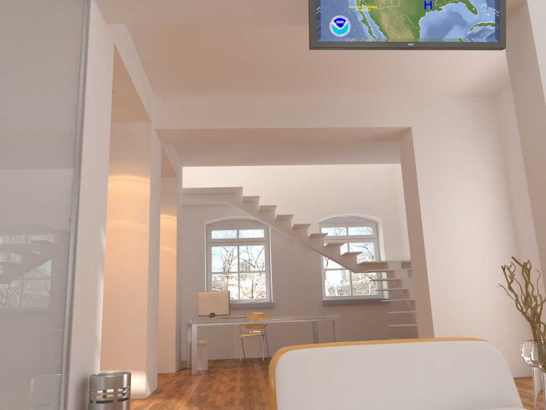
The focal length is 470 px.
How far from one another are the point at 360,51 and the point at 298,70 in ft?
2.35

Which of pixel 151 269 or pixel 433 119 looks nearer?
pixel 151 269

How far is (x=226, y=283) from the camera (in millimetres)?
11262

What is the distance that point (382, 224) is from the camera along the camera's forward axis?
31.7 ft

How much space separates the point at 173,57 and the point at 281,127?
5.10 feet

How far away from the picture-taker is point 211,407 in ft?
13.8

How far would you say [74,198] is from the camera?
2913 mm

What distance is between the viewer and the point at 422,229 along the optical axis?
5.60m

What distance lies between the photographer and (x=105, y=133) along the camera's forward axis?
3565mm

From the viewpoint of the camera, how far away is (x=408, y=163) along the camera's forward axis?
6029mm

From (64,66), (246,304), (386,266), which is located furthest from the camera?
(246,304)

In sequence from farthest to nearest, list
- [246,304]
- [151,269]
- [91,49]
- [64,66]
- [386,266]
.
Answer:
[246,304], [386,266], [151,269], [91,49], [64,66]

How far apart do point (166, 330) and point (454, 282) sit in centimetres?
415

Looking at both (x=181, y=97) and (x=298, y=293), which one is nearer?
(x=181, y=97)

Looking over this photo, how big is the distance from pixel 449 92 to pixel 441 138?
0.58 metres

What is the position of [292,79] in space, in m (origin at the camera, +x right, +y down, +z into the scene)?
(0.23, -1.43, 5.43)

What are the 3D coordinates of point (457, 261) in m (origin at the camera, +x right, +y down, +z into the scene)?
(2.16, 0.66, 5.53)

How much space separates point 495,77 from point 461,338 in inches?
181

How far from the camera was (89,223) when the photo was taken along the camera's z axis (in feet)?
10.3

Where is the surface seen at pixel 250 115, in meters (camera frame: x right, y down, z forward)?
(-0.27, -1.09, 5.78)

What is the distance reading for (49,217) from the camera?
8.28 ft

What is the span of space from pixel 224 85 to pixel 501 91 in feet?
11.2

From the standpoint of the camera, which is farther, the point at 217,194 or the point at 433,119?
the point at 217,194
